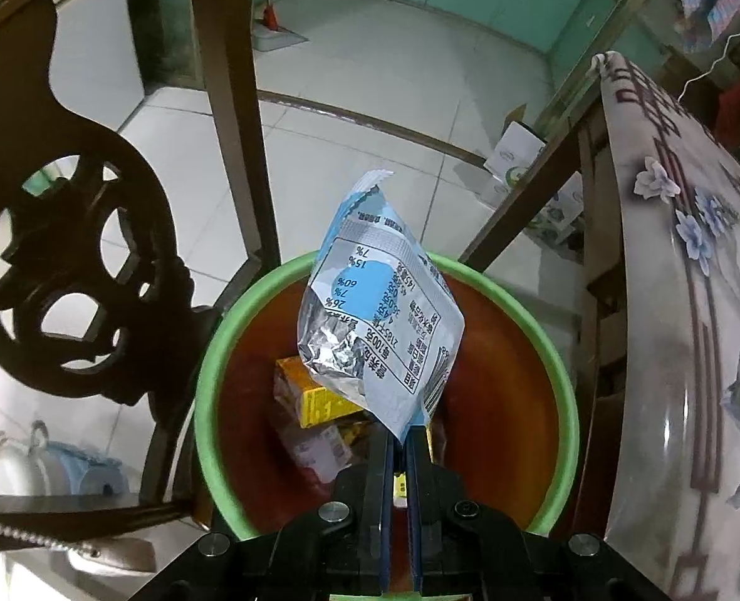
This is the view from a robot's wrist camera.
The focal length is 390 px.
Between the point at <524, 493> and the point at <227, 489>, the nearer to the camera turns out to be the point at <227, 489>.
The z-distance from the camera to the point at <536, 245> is 1171 millimetres.
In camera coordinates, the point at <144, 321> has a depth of 263 millimetres.
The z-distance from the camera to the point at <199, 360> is 360 millimetres.
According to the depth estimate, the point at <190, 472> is 390 millimetres from the camera.
